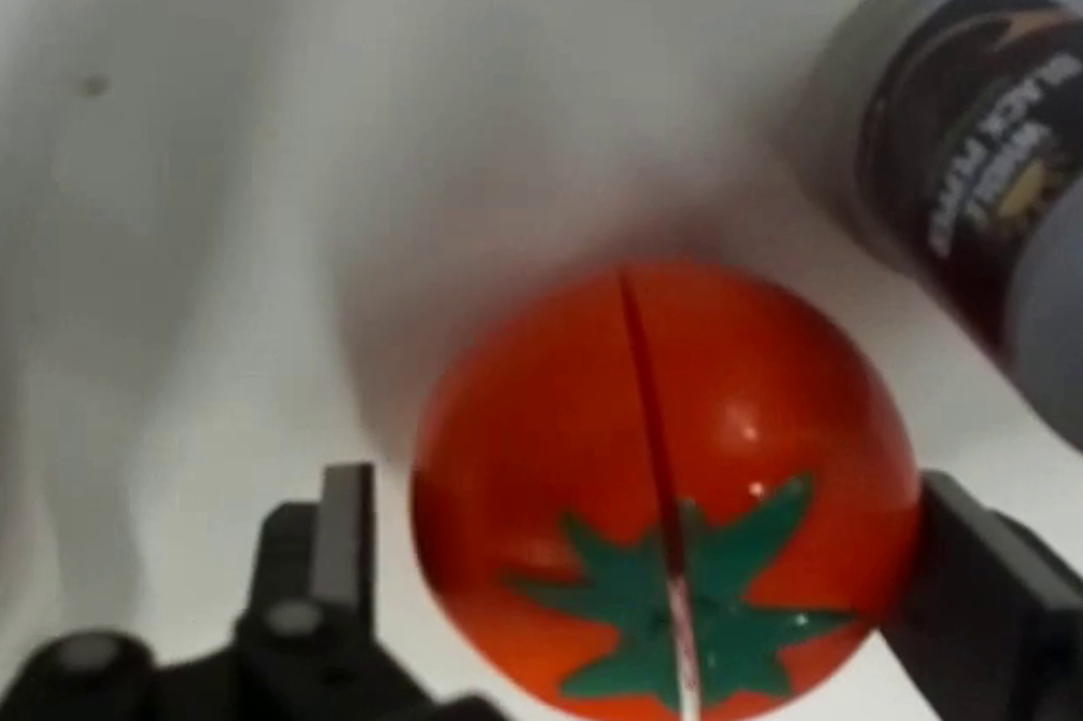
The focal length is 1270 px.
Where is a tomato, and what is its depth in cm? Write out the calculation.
Pixel: (661, 468)
Edges: (471, 642), (862, 359)
Size in the image = √((862 - 471)² + (642 - 359)²) = 483 px
True size ≈ 5.7 cm
Depth = focal length · true size / size in the image = 1270 · 5.7 / 483 = 15.0 cm
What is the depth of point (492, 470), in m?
0.145
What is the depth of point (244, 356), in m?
0.174
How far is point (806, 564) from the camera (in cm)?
14.1
